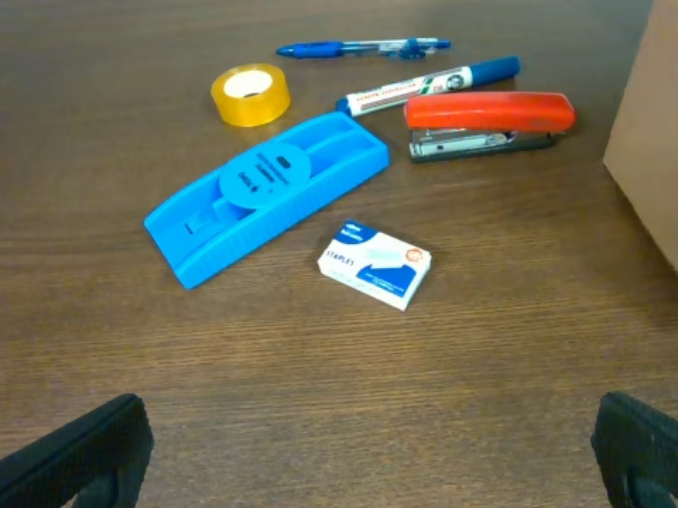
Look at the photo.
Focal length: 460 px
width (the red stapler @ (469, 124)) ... 1.5in.
